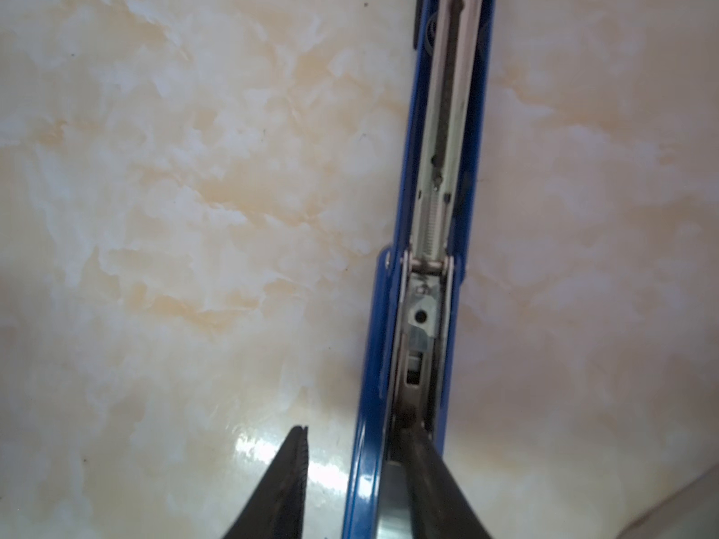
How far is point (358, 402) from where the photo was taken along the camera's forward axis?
125 mm

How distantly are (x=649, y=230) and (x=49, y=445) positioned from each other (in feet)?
0.881

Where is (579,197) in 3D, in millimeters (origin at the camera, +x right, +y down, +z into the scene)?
(84, -26, 118)

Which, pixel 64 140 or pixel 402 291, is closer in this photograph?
pixel 402 291

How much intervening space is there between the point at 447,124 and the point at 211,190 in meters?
0.099

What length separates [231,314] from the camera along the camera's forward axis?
130mm

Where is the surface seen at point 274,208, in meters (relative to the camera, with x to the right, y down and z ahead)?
(-0.036, -0.024, 0.128)

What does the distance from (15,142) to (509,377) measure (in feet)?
0.790

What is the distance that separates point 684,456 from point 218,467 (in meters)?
0.183

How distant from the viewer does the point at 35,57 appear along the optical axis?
0.454 feet

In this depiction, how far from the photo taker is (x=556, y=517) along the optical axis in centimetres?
11.8

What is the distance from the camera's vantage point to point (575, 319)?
0.387ft

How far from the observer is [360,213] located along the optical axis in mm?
125

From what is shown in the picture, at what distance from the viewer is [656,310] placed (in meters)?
0.116

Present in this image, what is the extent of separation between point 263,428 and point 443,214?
0.109 meters

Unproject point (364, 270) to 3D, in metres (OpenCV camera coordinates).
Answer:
(0.002, 0.001, 0.125)

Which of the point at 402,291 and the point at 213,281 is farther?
the point at 213,281

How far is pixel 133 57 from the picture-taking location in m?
0.134

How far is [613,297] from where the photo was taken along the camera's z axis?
11.7 centimetres

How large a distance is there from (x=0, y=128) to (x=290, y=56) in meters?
0.142
